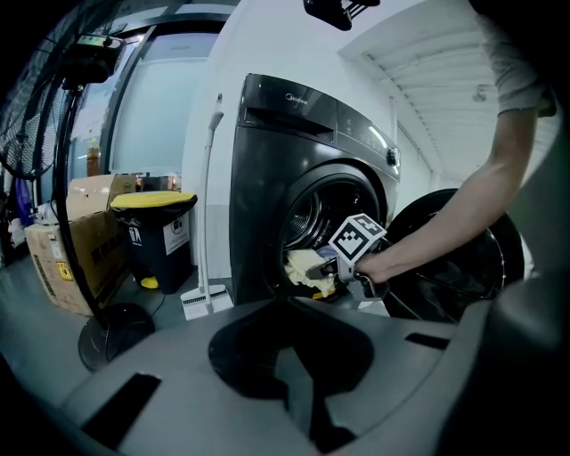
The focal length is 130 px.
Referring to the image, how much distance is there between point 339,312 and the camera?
77 mm

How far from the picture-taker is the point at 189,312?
48.2 cm

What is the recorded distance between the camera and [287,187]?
260mm

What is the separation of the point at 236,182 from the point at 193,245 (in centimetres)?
85.1

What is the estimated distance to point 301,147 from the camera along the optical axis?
0.240m

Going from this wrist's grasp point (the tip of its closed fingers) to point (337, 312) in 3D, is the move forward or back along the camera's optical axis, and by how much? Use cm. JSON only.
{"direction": "back", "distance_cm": 3.3}

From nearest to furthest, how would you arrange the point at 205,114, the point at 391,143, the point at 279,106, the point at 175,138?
1. the point at 279,106
2. the point at 391,143
3. the point at 205,114
4. the point at 175,138

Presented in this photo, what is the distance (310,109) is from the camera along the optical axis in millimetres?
221

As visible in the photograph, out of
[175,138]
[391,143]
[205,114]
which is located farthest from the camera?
[175,138]

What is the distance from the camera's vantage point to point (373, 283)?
227mm

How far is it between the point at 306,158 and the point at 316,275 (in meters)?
0.253

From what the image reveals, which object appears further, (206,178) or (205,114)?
(205,114)

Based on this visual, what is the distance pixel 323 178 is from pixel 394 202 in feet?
1.231

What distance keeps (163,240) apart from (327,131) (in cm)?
79.9

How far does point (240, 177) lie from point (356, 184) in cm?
31.0

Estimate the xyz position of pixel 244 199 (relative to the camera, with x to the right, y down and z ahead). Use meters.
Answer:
(-0.072, -0.058, 0.243)

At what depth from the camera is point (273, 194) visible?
25.6cm

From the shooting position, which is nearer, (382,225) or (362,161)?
(362,161)

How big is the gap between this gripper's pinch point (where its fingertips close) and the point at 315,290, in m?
0.357

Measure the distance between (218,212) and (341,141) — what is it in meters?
0.702

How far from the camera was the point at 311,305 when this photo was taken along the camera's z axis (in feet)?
0.299

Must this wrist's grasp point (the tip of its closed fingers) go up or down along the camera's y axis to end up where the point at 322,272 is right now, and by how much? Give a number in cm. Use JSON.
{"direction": "down", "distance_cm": 4.0}

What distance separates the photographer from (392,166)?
1.195ft

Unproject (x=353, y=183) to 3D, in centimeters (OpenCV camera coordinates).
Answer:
(19.3, -12.9, 33.6)

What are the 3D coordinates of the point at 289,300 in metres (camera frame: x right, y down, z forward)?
(0.005, 0.057, 0.100)

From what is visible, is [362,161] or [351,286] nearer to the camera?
[351,286]

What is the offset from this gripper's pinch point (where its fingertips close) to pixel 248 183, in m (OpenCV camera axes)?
(-0.072, -0.139, 0.125)
